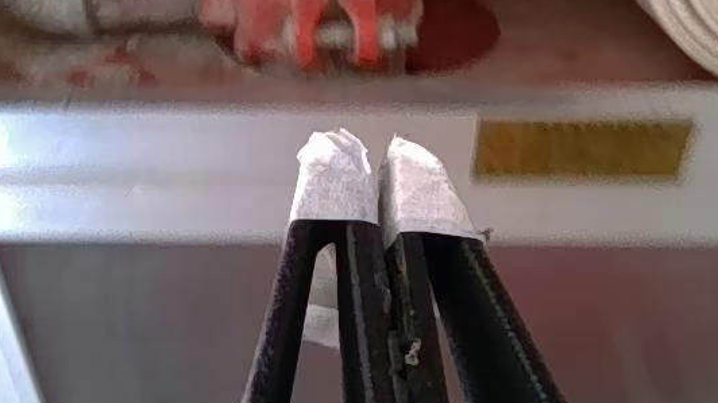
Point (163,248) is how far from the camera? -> approx. 42.9 centimeters
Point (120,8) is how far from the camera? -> approx. 42.3 centimeters
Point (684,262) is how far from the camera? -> approx. 43.5 centimeters
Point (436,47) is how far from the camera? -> approx. 44.5 centimeters
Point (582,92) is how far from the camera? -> approx. 39.0 centimeters
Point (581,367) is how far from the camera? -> approx. 48.6 centimeters
